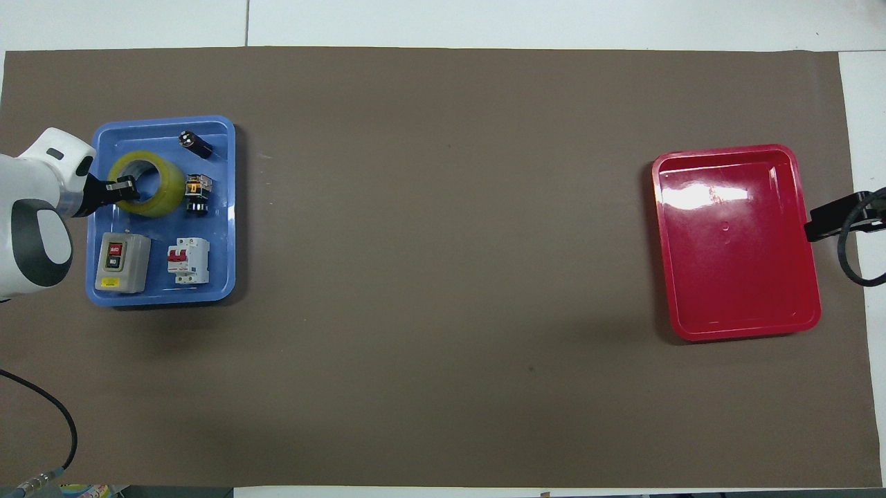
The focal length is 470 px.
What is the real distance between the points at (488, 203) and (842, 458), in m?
0.750
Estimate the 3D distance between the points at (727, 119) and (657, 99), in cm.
13.3
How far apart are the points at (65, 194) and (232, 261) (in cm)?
25.6
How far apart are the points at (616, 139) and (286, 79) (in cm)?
62.5
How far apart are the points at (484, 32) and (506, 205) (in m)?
0.342
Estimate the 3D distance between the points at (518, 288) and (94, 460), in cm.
79.1
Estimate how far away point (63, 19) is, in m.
0.920
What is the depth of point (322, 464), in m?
0.815
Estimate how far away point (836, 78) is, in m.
0.887
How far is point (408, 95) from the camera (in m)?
0.887
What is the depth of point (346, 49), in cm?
89.5
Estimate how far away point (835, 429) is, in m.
0.817
